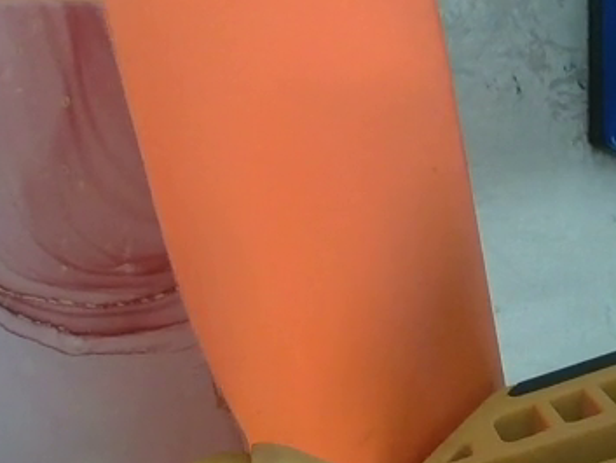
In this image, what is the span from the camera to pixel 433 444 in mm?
145

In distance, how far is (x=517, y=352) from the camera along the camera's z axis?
31.1 centimetres

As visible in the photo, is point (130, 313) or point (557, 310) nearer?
point (130, 313)

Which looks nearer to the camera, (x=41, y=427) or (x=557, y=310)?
(x=41, y=427)

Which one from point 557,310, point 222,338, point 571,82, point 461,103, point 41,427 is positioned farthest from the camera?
point 571,82

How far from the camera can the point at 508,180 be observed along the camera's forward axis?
0.315 metres

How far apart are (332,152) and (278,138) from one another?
1.3 centimetres

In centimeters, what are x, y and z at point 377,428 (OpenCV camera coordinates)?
(1.3, 3.9, 13.5)

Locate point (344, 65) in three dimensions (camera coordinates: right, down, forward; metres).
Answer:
(0.007, -0.032, 0.133)

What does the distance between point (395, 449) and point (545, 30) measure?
0.273m

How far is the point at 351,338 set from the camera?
0.132 metres

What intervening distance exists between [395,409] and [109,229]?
0.069 metres

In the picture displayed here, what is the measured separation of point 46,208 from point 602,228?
33.6 centimetres

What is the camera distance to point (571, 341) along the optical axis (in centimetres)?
34.4

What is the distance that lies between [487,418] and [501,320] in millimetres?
163

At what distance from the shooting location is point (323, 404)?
12.7 centimetres

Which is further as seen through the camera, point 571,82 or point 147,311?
point 571,82

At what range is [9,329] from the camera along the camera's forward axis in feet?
0.305

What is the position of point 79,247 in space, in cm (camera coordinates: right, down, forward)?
(-3.5, 0.2, 10.1)

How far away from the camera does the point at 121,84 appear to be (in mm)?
108

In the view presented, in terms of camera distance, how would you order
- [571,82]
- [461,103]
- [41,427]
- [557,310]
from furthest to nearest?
[571,82] > [557,310] > [461,103] > [41,427]

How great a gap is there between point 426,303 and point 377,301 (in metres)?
0.015

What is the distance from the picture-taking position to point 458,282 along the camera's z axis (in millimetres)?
155
